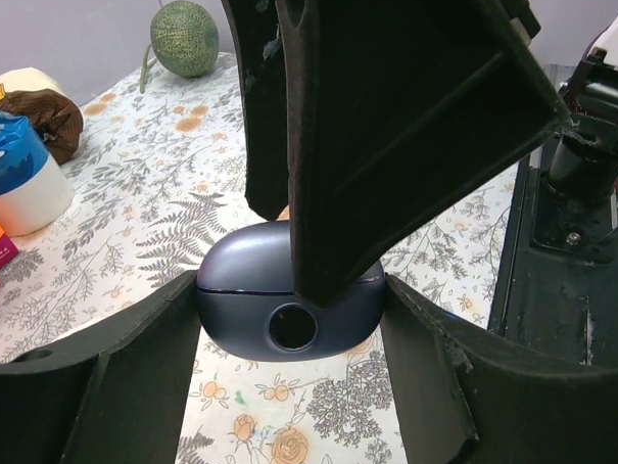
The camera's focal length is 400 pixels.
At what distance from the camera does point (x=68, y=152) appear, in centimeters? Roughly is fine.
about 57 centimeters
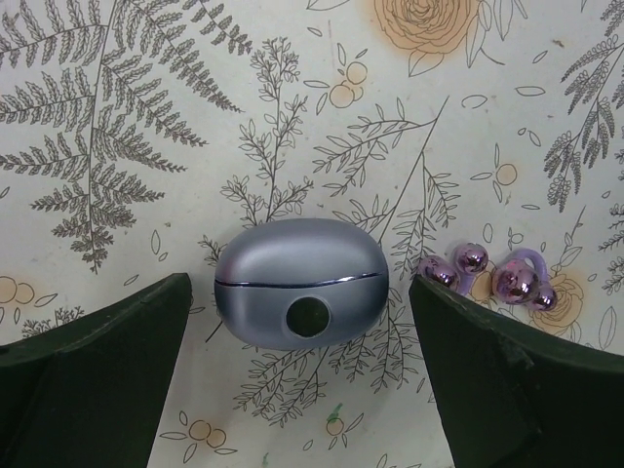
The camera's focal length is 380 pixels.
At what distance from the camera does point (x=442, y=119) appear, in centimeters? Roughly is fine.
about 15 centimeters
